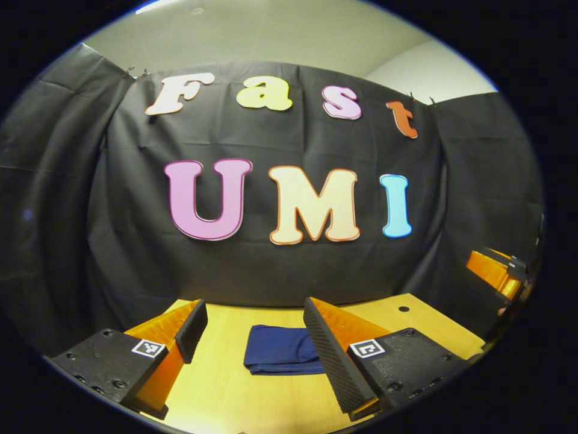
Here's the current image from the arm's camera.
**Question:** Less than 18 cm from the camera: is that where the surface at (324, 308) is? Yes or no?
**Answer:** Yes

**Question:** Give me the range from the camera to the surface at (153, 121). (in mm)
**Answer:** Approx. 400 mm

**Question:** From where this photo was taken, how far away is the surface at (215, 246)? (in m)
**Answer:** Approx. 0.48 m

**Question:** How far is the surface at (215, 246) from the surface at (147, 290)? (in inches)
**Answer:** Approx. 13 in

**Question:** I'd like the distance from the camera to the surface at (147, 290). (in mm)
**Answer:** Approx. 463 mm

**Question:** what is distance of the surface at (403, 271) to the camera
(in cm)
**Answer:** Approx. 59 cm

